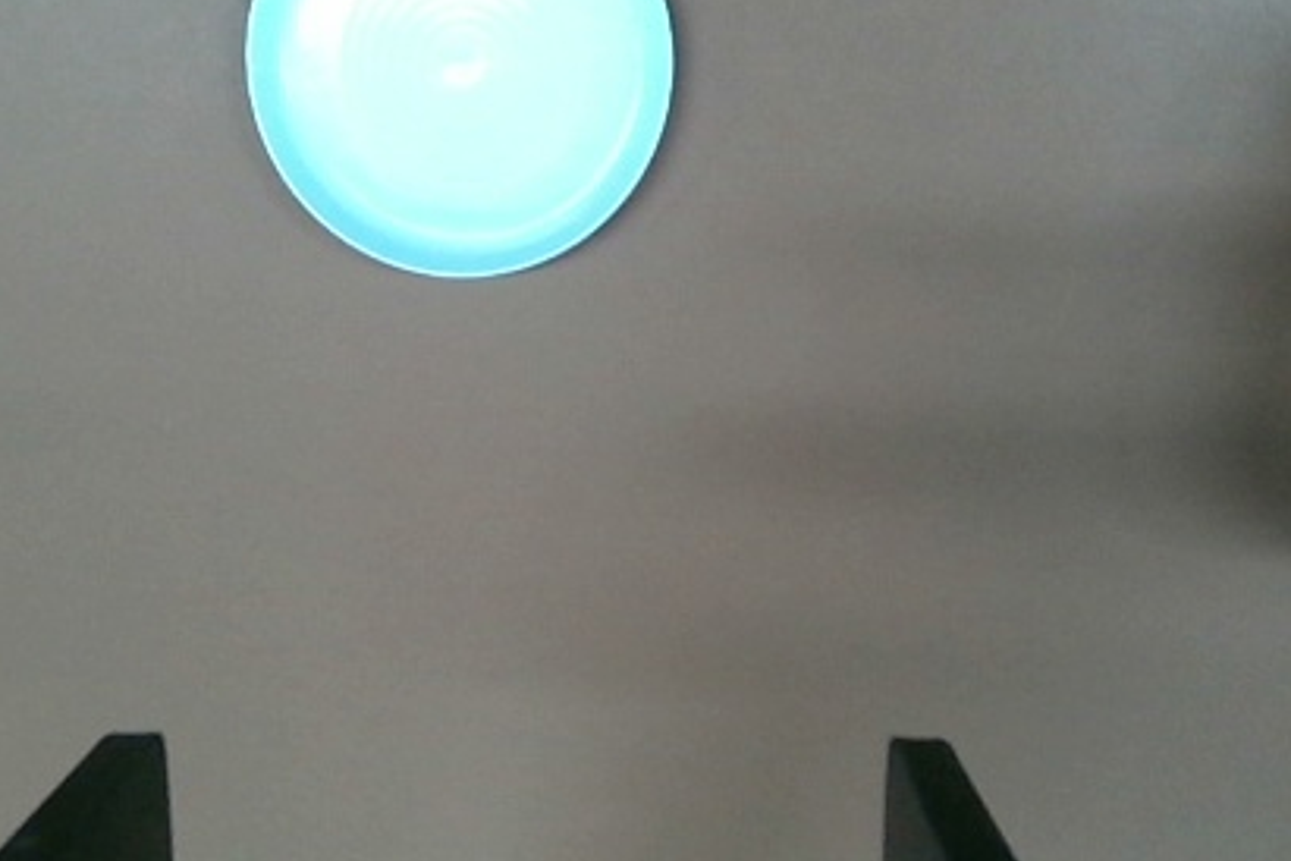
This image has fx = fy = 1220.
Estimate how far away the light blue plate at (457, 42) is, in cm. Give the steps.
Real size ≈ 18.7 cm
Edges: (249, 58), (673, 58)
Size in the image = 673 − 249 = 424 px
Distance = focal length × real size / size in the image = 1220 × 18.7 / 424 = 53.8 cm
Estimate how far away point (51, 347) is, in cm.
58.7
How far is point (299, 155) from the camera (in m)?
0.551
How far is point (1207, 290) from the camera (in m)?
0.552
